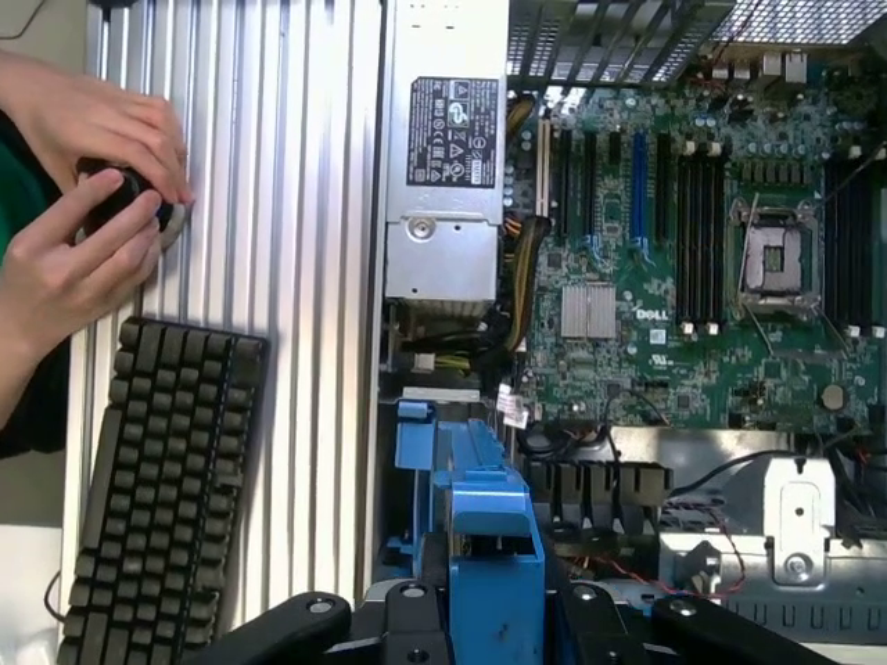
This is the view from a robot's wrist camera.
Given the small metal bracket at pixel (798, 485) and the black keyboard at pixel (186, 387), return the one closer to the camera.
The small metal bracket, by the look of it.

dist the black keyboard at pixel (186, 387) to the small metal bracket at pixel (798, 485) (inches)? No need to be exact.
18 in or so.

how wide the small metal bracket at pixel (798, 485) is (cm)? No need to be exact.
Around 5 cm, I'd say.

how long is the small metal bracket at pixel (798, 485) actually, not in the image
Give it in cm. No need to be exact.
My estimate is 8 cm.

